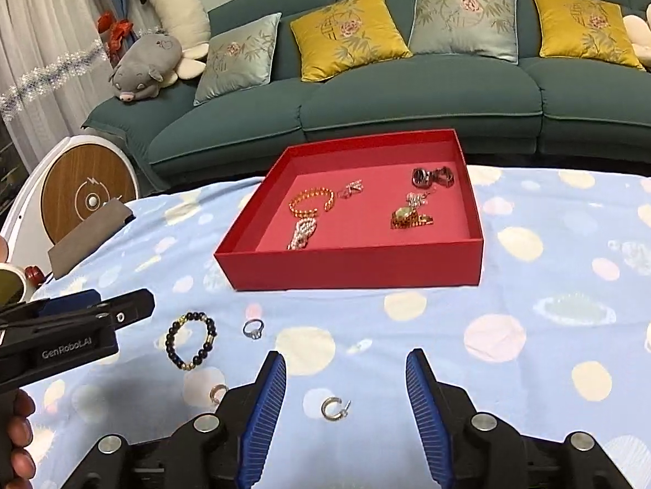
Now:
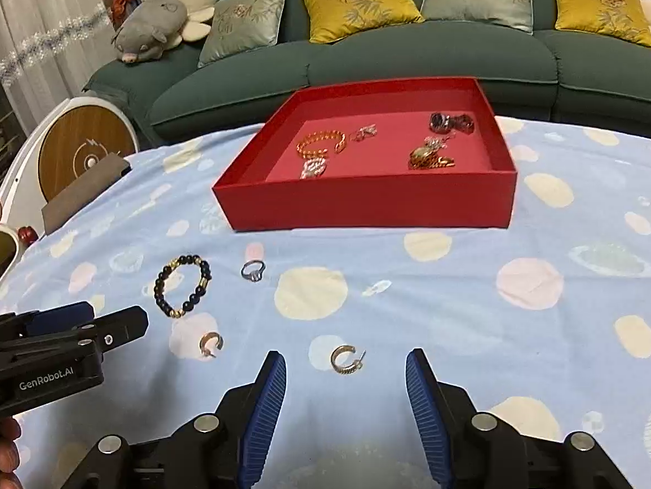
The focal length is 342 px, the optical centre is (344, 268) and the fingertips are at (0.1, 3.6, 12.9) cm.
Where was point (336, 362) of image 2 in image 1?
[326, 411]
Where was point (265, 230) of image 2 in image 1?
[263, 290]
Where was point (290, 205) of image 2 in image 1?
[284, 268]
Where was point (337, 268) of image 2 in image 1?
[326, 328]
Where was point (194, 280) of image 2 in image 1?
[201, 337]
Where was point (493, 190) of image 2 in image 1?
[462, 256]
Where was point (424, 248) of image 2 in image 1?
[401, 308]
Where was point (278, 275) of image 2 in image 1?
[275, 334]
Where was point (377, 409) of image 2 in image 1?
[359, 450]
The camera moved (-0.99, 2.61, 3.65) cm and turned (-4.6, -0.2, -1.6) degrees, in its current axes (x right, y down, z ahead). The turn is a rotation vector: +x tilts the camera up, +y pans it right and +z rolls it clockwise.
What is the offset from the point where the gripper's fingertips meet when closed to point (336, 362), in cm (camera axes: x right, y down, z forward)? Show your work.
In image 1: (326, 411)
Lens distortion: too large to triangulate
Estimated depth ≈ 19.3 cm
Right of the camera ≈ -0.4 cm
Down from the camera ≈ 5.5 cm
Offset = (right, down, depth) - fingertips = (-0.4, 5.5, 19.3) - (0.1, 3.6, 12.9) = (-0.5, 1.9, 6.4) cm
Would the fingertips close on that exact spot? no
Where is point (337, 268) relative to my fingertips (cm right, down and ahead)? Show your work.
In image 1: (326, 328)
Lens distortion: small
Without the rotation = (326, 328) rotated by (4.6, 0.2, 1.6) degrees = (326, 300)
Disparity in y = 300 - 268 = 32 px
Pixels from centre = 300 - 268 = 32 px
Depth = (focal length · move down - pixels from centre · move ahead) / disparity = (342 · 2.61 - 32 · 3.65) / 32 = (892.62 - 116.8) / 32 = 775.82 / 32 = 24.2 cm
Right of the camera = (x - centre x) · depth / focal length = (337 - 344) · 24.2 / 342 = -0.5 cm
Down from the camera = (y - centre y) · depth / focal length = (268 - 268) · 24.2 / 342 = 0.0 cm
Offset = (right, down, depth) - fingertips = (-0.5, 0.0, 24.2) - (0.1, 3.6, 12.9) = (-0.6, -3.6, 11.3) cm
Would the fingertips close on that exact spot? no
